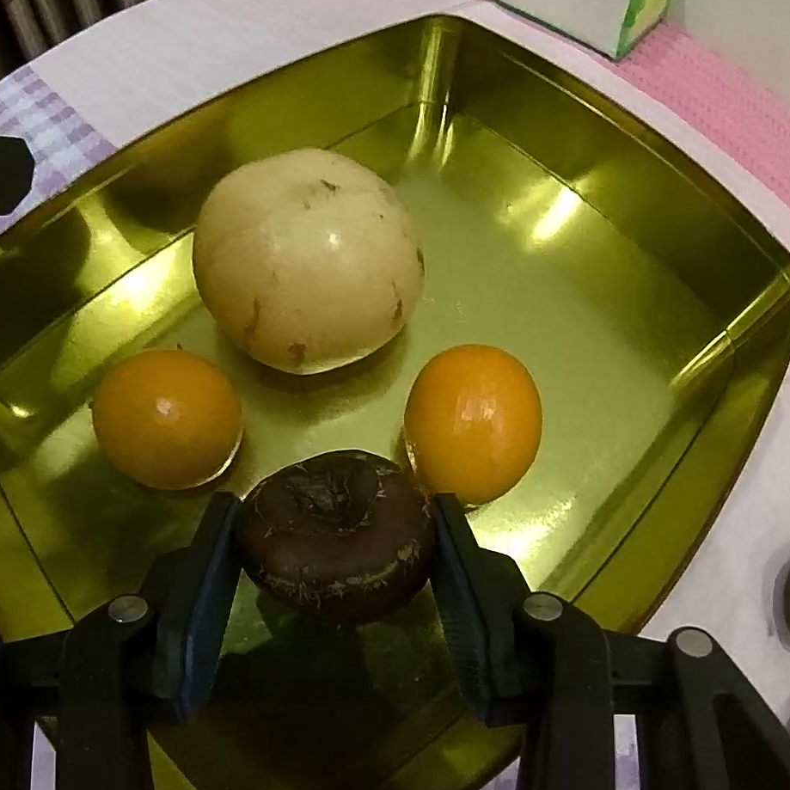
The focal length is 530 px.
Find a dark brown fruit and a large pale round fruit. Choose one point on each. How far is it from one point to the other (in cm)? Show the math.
Dark brown fruit: pixel (335, 546), depth ~ 9.5 cm
Large pale round fruit: pixel (304, 257), depth ~ 12.2 cm
Difference in the image plane ~ 6.0 cm
Depth difference = 12.2 - 9.5 = 2.7 cm
Straight-line distance = sqrt(difference in the image plane**2 + depth difference**2) = sqrt(6.0**2 + 2.7**2) = 6.6 cm
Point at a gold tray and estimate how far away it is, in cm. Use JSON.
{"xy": [765, 339], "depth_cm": 13.2}
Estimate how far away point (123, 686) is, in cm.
6.0
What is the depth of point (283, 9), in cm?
26.1
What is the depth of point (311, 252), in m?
0.12
